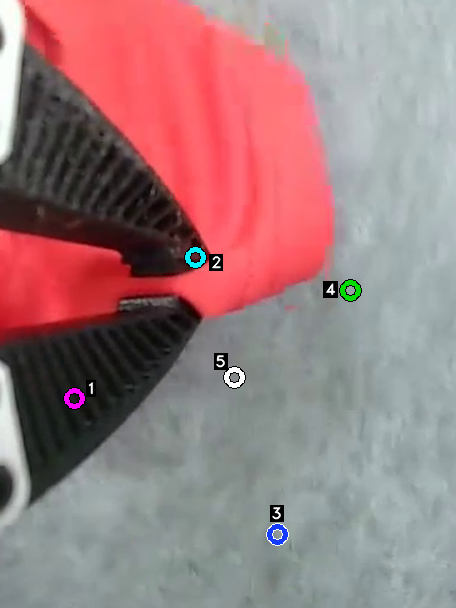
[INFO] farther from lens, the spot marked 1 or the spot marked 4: the spot marked 4
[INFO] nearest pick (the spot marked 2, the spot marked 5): the spot marked 2
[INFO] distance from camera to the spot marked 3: 190 mm
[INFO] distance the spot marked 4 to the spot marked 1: 116 mm
